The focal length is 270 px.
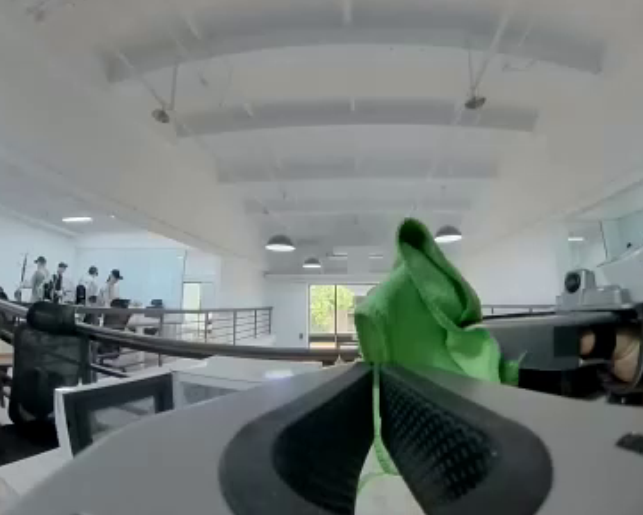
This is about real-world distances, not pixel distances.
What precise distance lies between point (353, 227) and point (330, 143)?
2.65m

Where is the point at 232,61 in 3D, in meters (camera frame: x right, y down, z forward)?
(-1.030, -2.047, 2.468)

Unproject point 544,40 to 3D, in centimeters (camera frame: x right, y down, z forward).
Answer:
(207.1, -212.7, 156.9)

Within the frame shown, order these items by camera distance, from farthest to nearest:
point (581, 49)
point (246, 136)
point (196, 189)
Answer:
point (196, 189), point (246, 136), point (581, 49)

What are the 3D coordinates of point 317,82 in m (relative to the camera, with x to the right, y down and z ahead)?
(-0.105, -2.031, 2.814)

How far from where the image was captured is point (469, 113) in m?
2.91

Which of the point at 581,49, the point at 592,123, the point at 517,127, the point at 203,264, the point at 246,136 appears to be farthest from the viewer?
the point at 203,264

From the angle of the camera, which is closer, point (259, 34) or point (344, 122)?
point (259, 34)

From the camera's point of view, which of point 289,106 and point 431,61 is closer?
point 431,61

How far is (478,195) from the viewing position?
184.16 inches

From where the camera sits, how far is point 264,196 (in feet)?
17.32

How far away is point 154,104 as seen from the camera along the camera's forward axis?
9.355 feet

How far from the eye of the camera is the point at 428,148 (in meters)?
3.71

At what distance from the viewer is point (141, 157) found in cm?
329.1

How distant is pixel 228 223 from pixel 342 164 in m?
2.62

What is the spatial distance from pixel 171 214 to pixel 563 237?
610.2 cm

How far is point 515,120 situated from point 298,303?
574.3 cm

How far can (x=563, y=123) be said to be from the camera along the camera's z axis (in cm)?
233.9

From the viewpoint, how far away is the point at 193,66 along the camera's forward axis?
2.45 metres

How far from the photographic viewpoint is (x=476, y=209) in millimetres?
4906

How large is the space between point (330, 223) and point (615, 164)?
5.28 meters

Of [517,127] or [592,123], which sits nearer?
[592,123]

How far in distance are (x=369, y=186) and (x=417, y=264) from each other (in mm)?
4852
